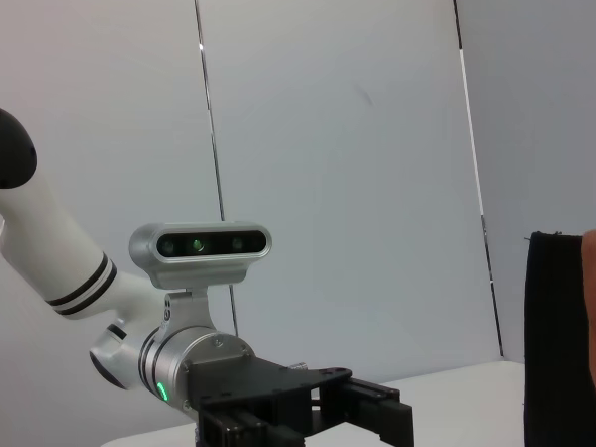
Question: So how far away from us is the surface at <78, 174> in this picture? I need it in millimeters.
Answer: 813 millimeters.

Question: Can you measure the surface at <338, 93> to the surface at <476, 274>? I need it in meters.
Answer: 0.354 meters.

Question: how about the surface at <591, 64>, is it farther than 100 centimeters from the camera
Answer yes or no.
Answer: No.

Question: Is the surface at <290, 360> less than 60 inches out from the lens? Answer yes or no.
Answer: Yes.

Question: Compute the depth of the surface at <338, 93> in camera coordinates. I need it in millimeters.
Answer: 903 millimeters.

